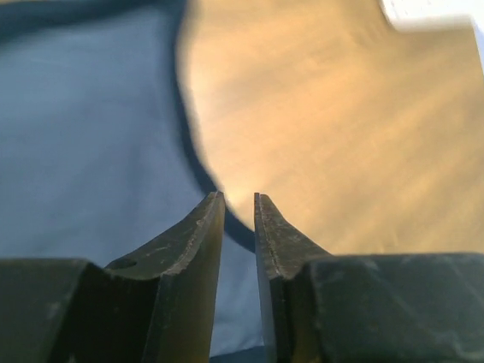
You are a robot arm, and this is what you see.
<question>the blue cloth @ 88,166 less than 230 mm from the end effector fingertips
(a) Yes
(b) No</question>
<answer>a</answer>
